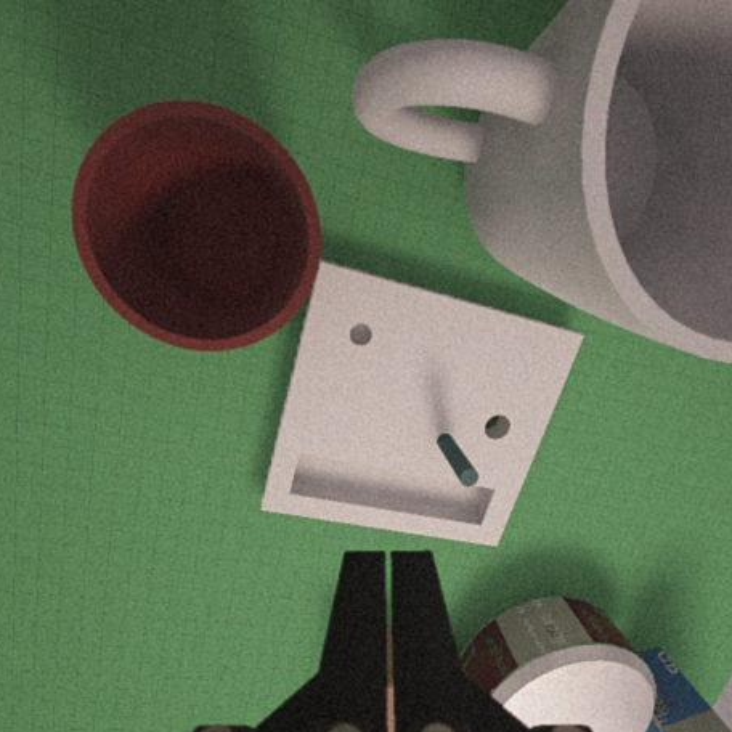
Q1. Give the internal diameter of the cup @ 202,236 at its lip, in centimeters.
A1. 5

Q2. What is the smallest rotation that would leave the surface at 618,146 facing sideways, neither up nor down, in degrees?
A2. 90

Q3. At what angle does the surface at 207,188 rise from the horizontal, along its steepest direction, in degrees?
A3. 0

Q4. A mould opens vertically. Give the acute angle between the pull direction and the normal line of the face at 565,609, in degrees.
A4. 90

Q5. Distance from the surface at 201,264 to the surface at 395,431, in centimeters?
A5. 9

